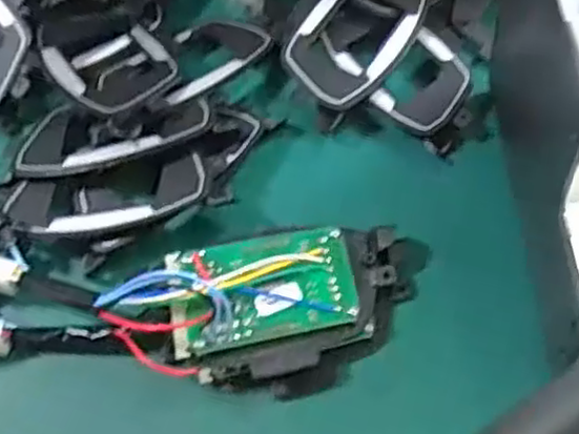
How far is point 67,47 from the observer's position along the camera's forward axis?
0.44m

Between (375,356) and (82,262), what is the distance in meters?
0.15

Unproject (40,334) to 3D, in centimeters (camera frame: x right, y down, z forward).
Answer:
(-11.0, 5.3, 37.2)

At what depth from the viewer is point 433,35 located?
416 millimetres

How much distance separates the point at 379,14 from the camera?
41.7 cm

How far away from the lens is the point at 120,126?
389 mm

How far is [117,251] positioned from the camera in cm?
38.1

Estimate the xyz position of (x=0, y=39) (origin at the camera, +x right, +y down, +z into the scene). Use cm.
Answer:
(-15.4, -10.0, 43.8)

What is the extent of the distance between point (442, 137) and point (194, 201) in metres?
0.13

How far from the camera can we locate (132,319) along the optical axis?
1.114 feet

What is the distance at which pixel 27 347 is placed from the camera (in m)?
0.37

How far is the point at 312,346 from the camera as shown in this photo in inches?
13.15

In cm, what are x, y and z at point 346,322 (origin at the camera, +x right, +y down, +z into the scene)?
(2.8, 4.8, 33.8)

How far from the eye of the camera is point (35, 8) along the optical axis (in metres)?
0.45

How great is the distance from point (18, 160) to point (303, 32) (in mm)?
162

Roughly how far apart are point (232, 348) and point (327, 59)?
0.17 metres

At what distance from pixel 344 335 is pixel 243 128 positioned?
0.13 metres

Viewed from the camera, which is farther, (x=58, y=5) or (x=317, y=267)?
(x=58, y=5)

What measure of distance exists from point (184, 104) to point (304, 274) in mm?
120
